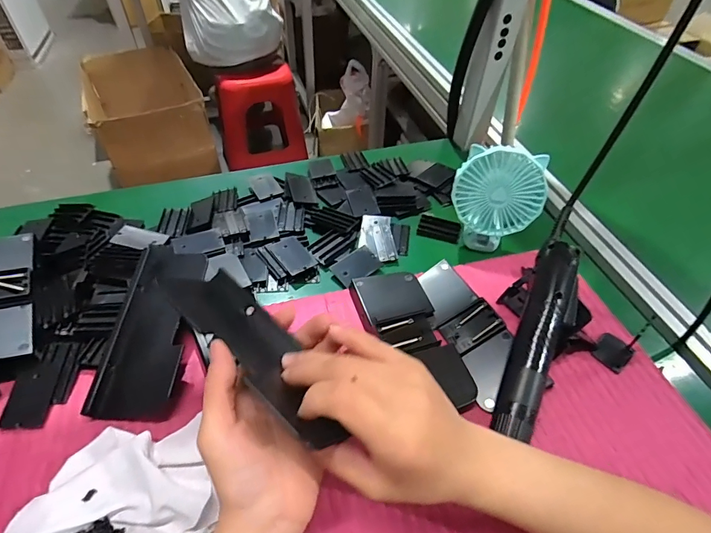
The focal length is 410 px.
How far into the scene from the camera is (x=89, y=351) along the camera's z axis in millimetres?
394

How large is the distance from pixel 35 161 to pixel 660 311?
229.8 cm

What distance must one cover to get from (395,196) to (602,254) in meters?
0.278

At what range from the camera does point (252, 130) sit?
2038mm

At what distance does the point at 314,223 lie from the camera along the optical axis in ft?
1.759

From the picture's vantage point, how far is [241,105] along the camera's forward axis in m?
1.591

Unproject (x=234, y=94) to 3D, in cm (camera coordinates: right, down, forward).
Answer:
(-46.1, -65.8, 156.6)

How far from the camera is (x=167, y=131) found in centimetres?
138.1

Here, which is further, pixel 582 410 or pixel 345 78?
pixel 345 78

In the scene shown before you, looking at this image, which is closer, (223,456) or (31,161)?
(223,456)

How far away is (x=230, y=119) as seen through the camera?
1632mm

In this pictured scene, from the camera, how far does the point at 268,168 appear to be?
614 mm

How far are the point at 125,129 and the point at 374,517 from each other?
1.411 m

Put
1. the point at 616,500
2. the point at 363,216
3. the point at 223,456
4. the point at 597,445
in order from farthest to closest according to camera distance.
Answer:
the point at 363,216
the point at 597,445
the point at 616,500
the point at 223,456

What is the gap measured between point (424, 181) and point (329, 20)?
2.045 metres

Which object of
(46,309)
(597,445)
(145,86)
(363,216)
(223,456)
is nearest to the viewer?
(223,456)

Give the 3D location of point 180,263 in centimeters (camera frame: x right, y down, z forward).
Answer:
(-17.9, -0.3, 41.9)

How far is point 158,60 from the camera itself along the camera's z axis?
5.600 ft

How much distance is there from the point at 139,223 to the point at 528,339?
47.8 centimetres

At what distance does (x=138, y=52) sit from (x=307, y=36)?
699mm

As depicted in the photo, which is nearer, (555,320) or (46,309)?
(555,320)

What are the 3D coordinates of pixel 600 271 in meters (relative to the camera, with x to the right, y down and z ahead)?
(0.313, 0.007, 0.522)

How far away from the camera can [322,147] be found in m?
1.851
